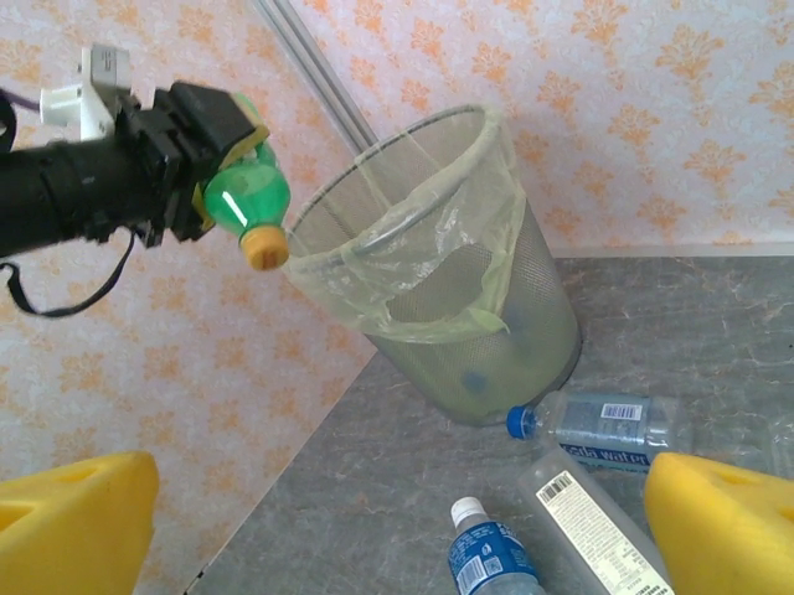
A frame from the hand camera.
Would the green bottle at (245, 196) get closer to the centre if the camera's view shifted left? Answer: yes
Which of the image's two halves, right or left, should you print if you want the part of the bin at (521, 310) out of the print? Answer: left
